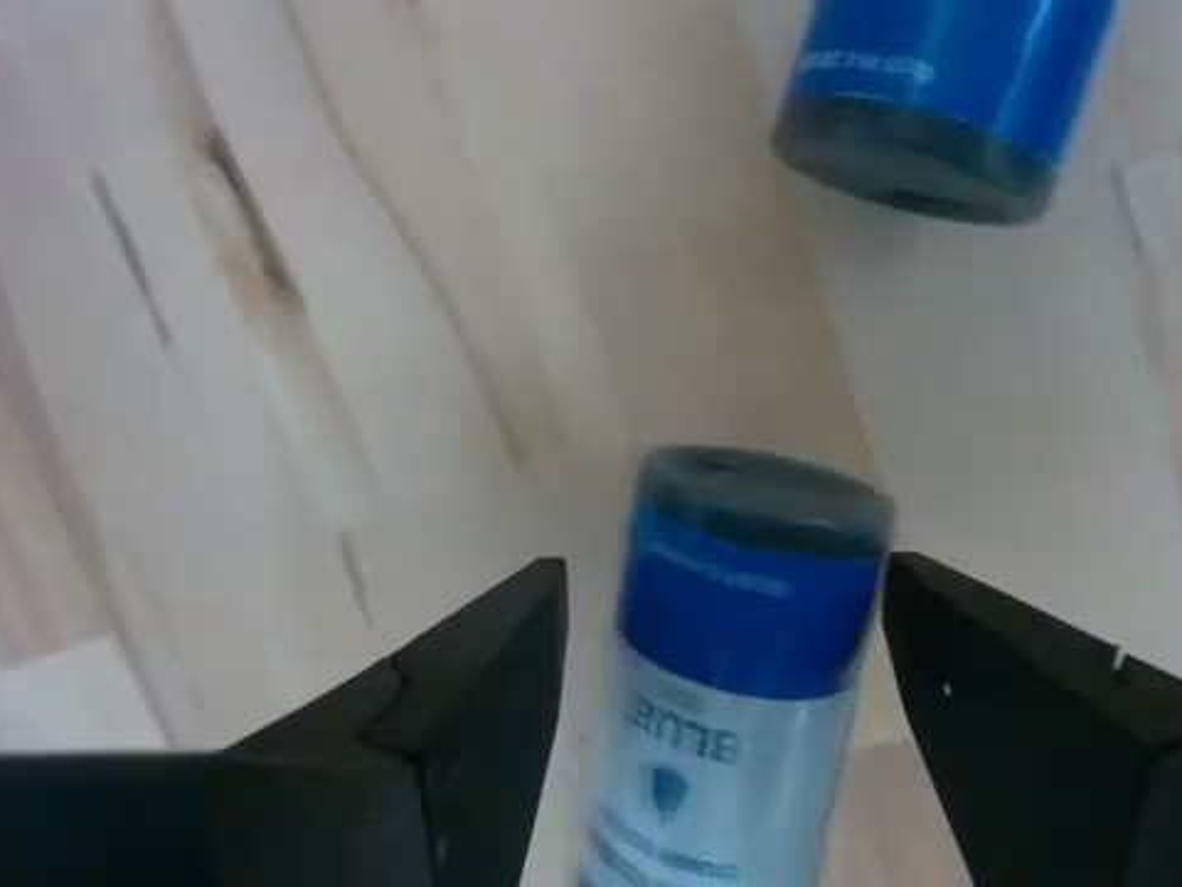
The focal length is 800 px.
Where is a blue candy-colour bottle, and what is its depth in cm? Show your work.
Pixel: (759, 530)
Endpoints: (619, 662), (853, 696)
Apparent size = sqrt((853 - 619)^2 + (696 - 662)^2) = 236 px
Actual size ≈ 2.8 cm
Depth = focal length * actual size / apparent size = 800 * 2.8 / 236 = 9.5 cm
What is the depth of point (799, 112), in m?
0.09
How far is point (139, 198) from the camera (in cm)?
12.4
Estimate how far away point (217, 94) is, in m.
0.12
